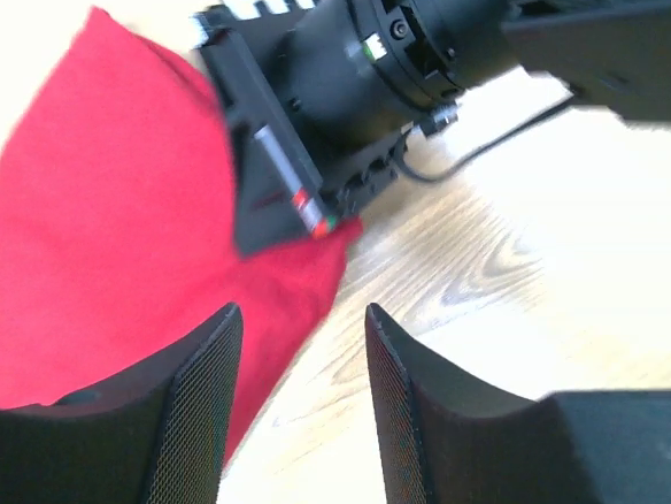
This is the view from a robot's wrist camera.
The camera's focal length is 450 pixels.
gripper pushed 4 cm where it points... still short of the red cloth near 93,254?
yes
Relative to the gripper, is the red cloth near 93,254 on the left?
yes
